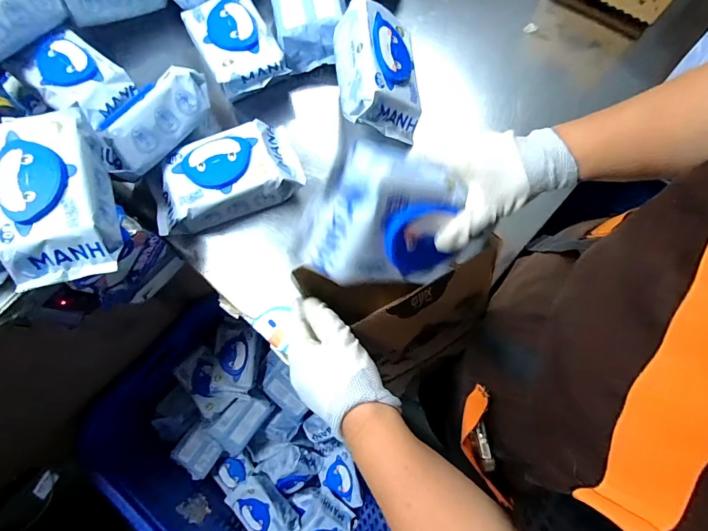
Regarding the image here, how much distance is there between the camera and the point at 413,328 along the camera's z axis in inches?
16.69

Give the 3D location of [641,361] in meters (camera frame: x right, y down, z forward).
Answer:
(0.147, 0.050, 0.201)

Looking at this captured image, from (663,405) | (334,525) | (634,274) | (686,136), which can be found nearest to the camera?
(663,405)

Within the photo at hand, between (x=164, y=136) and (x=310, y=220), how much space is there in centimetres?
32.2

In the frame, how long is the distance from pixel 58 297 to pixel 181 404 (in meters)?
0.62

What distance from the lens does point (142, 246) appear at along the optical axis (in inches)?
20.37

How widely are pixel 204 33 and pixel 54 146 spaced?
0.31 m

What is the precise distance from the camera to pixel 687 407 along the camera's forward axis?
174mm

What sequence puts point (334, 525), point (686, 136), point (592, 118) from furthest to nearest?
1. point (334, 525)
2. point (592, 118)
3. point (686, 136)

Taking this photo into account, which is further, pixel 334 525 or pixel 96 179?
pixel 334 525

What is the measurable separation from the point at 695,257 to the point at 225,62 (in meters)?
0.61

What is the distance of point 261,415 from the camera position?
0.99 m

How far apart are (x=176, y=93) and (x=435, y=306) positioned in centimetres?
45.9

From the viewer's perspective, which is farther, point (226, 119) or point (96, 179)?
point (226, 119)

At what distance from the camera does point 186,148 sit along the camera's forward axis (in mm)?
553

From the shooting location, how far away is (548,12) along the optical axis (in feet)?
2.43

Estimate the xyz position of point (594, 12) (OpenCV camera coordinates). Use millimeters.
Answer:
(418, -440, 699)

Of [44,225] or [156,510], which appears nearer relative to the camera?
[44,225]

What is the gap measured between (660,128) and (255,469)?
3.750 feet

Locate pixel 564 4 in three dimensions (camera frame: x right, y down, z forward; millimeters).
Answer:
(375, -465, 714)

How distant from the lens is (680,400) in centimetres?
17.8

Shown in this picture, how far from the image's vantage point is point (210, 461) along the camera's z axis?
1.03 m

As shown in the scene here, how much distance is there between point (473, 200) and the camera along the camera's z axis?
34.8 centimetres
